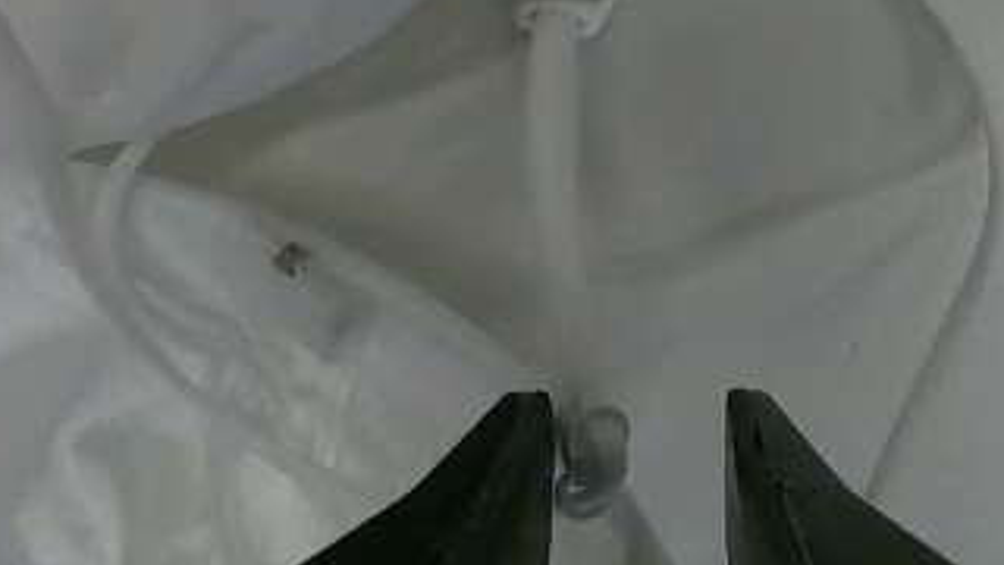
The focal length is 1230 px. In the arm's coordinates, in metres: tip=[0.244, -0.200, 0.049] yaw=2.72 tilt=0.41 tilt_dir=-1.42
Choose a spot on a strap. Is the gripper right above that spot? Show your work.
Strap: at (550, 142)
Spot straight below the gripper: (692, 282)
Gap right in the picture ≈ -0.019 m
Gap up in the picture ≈ 0.022 m
Picture right, in the arm's axes = (cos(yaw), sin(yaw)) = (cos(2.72), sin(2.72)) = (-0.912, 0.409)
Picture up, in the arm's axes = (-sin(yaw), cos(yaw)) = (-0.409, -0.912)
Move = gap right × picture right + gap up × picture up = -0.019 × (-0.912, 0.409) + 0.022 × (-0.409, -0.912) = (0.008, -0.028) m
Target = tip + move = (0.244, -0.200) + (0.008, -0.028) = (0.252, -0.228) m
Length of the move = √(0.008² + (-0.028)²) = 0.029 m
Lined up (within 0.02 m)? 0.029 ≥ 0.02, so no
